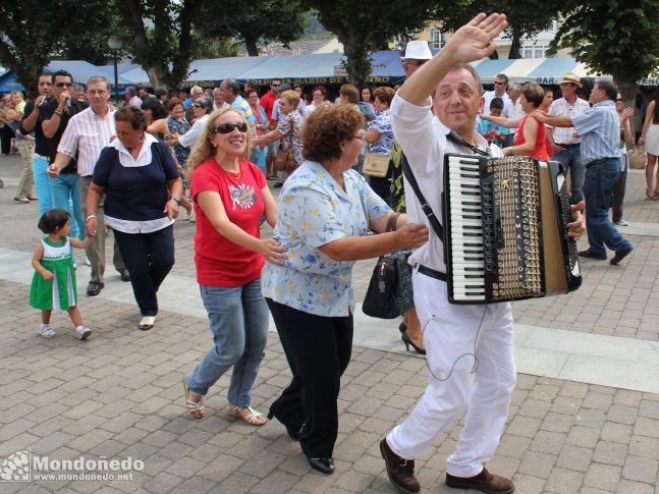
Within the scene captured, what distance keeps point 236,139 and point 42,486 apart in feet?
6.79

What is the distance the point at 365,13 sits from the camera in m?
23.6

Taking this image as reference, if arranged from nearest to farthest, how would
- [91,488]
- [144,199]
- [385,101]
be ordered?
[91,488], [144,199], [385,101]

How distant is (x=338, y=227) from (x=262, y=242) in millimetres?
503

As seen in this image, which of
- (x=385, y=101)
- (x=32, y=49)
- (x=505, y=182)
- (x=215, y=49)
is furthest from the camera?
(x=215, y=49)

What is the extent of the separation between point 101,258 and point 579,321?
452 centimetres

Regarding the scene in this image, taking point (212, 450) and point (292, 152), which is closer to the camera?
point (212, 450)

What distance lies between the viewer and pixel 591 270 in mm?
7604

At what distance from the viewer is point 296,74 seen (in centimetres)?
2771

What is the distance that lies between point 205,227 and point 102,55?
5556cm

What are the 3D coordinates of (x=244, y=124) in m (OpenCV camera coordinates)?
(-0.49, -0.71, 4.16)

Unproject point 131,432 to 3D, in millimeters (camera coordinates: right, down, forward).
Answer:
(-1138, 1068, 4151)

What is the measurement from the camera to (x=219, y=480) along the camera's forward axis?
3605 millimetres

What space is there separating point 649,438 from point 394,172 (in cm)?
257

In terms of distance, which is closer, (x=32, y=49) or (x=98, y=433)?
(x=98, y=433)

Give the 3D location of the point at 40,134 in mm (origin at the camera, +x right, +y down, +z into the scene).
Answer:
(-3148, -1220, 7868)

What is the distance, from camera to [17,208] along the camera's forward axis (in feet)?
40.7

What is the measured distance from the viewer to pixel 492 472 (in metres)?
3.56

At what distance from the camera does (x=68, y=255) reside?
5920 millimetres

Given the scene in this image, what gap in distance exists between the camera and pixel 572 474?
352 cm

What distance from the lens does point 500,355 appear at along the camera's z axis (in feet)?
10.6

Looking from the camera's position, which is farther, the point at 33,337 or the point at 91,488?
the point at 33,337

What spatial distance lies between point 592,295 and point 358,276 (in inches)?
91.4
